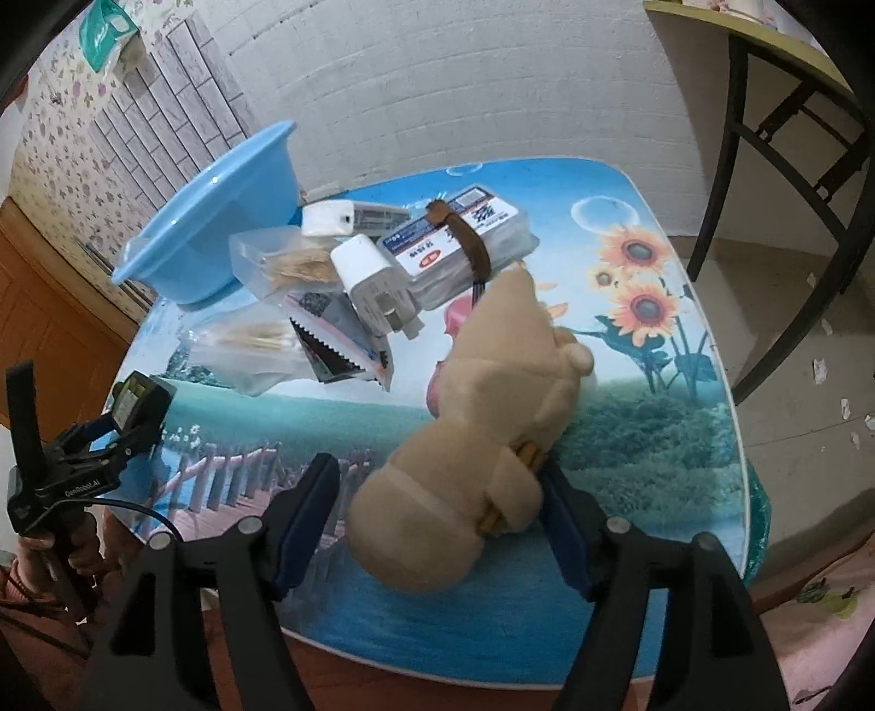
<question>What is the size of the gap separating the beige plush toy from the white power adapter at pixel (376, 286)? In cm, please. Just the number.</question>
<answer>5.1</answer>
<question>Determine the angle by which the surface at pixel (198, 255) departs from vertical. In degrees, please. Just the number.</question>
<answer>17</answer>
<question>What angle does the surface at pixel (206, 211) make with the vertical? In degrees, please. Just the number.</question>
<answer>38</answer>
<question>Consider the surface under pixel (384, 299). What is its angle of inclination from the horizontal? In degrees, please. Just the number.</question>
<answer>85</answer>
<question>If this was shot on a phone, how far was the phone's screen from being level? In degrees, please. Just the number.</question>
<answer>37</answer>
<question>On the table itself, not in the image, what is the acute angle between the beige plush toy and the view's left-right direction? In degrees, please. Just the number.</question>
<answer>60</answer>
